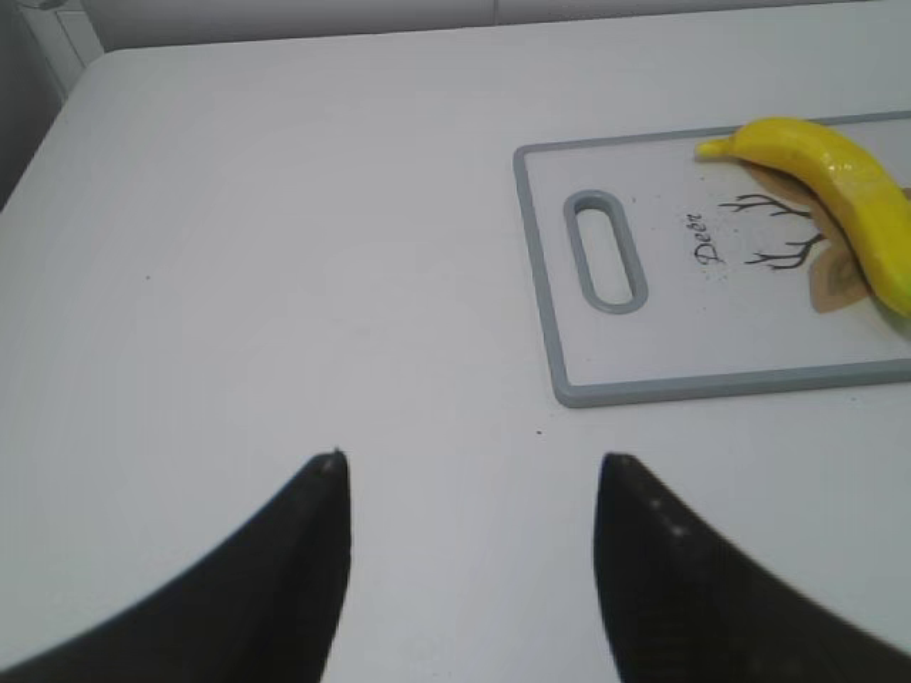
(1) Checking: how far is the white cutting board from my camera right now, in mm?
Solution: 428mm.
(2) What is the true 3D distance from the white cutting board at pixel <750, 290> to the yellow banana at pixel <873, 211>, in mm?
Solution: 86mm.
